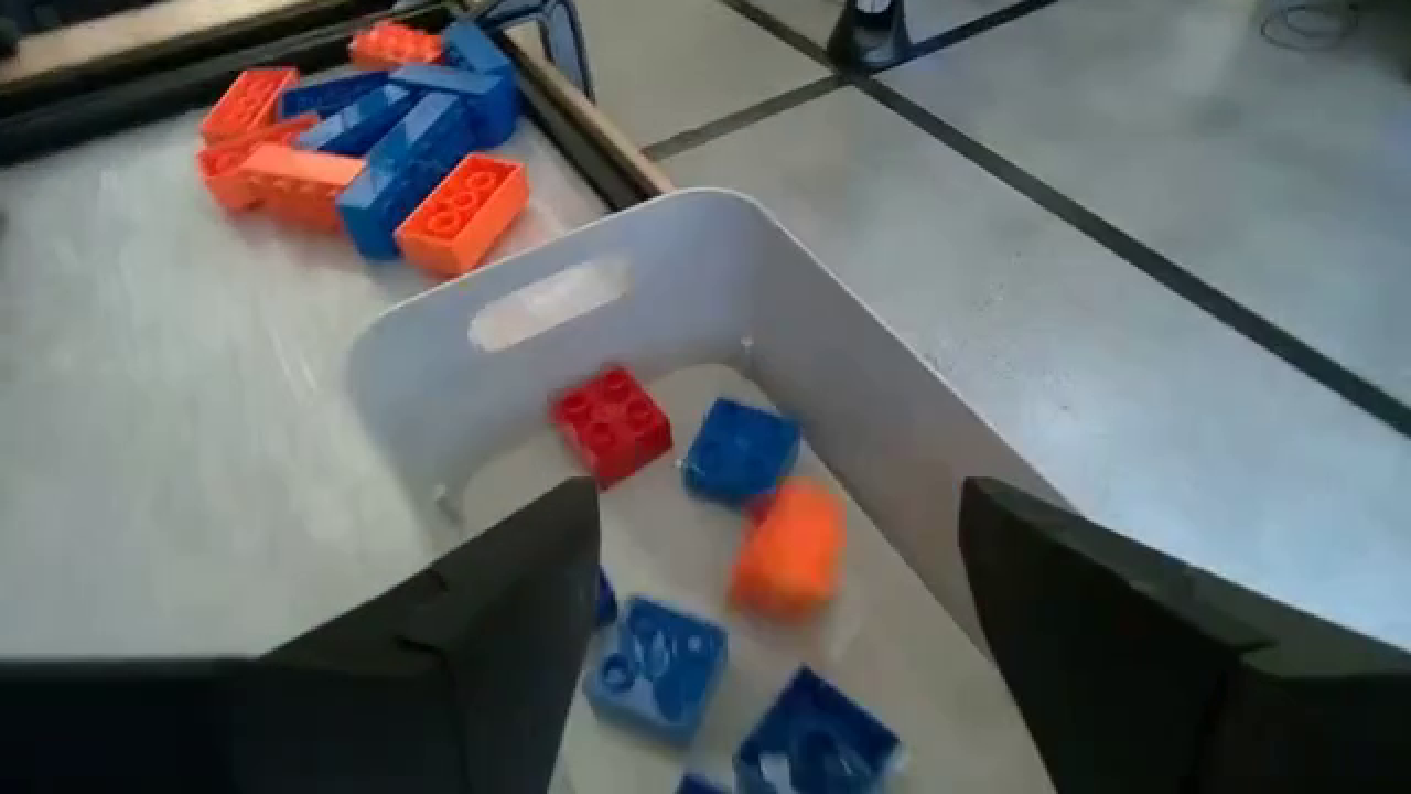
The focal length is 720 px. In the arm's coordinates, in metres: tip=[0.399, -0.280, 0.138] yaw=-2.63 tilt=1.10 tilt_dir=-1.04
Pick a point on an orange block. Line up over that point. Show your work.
Orange block: pixel (788, 548)
Going straight down, the gripper lands at: (763, 736)
Gap right in the image ~ 0.009 m
Gap up in the image ~ 0.047 m
Image right, in the arm's axes = (cos(yaw), sin(yaw)) = (cos(-2.63), sin(-2.63)) = (-0.872, -0.490)
Image up, in the arm's axes = (-sin(yaw), cos(yaw)) = (0.490, -0.872)
Move = gap right * image right + gap up * image up = 0.009 * (-0.872, -0.490) + 0.047 * (0.490, -0.872) = (0.015, -0.045) m
Goal = tip + move = (0.399, -0.280) + (0.015, -0.045) = (0.414, -0.325) m
Distance to move = sqrt(0.015**2 + (-0.045)**2) = 0.047 m
Lined up before moving (within 0.02 m)? 0.047 >= 0.02, so no
